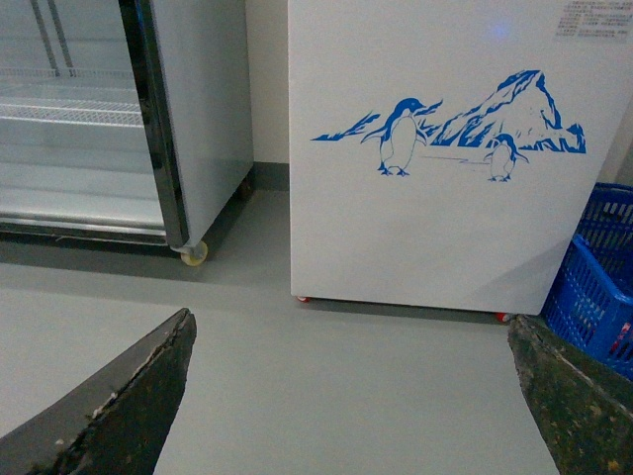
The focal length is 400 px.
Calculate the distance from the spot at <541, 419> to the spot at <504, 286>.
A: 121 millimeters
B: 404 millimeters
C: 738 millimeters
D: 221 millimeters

C

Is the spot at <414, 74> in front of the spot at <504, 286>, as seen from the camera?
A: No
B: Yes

B

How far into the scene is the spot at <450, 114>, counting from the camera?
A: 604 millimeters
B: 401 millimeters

A

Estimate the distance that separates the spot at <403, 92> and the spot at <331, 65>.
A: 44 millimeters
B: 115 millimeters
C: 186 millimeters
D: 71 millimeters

B

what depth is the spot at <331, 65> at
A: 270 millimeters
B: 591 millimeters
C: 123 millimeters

B

